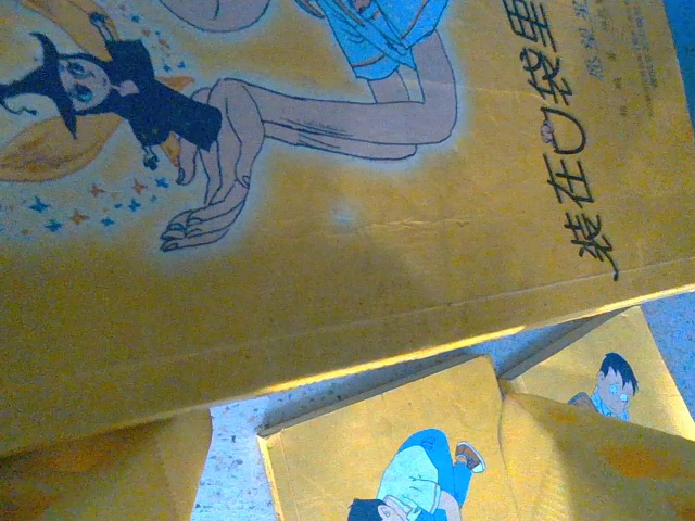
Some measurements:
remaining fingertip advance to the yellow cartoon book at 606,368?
Approx. 0.173 meters.
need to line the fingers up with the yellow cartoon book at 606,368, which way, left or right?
Right.
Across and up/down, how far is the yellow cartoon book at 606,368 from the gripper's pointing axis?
Right: 0.185 meters, down: 0.137 meters.
